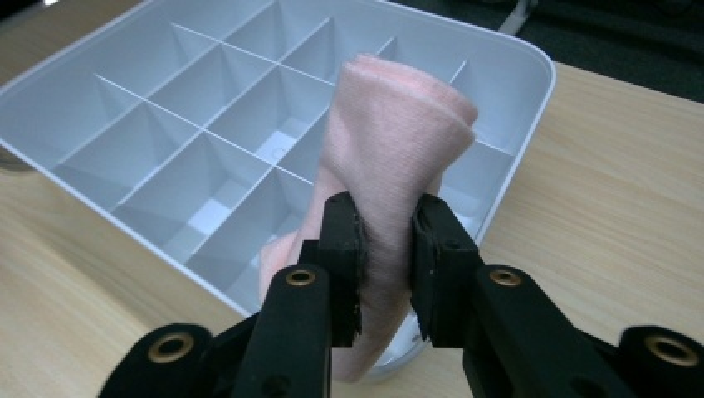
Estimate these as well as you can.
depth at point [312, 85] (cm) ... 27.2
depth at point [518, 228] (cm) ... 25.2
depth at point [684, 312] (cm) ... 21.7
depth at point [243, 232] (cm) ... 22.8
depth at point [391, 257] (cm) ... 8.8
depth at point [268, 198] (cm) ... 23.7
